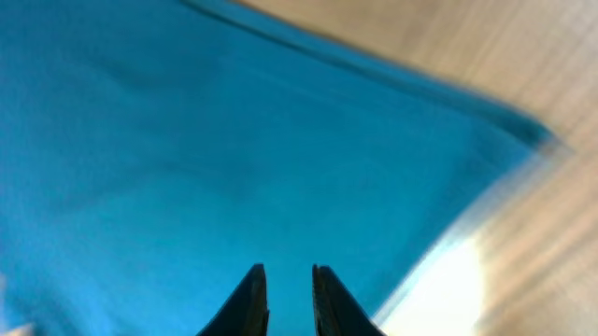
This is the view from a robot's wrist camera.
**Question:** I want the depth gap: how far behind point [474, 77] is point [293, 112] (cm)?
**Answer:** 4.4 cm

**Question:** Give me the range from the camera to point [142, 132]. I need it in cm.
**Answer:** 25.8 cm

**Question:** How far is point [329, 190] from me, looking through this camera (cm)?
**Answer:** 21.9 cm

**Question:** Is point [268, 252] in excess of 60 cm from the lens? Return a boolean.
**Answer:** false

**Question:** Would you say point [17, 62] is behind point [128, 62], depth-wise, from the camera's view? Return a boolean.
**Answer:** true

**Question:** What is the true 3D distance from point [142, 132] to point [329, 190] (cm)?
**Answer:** 16.7 cm

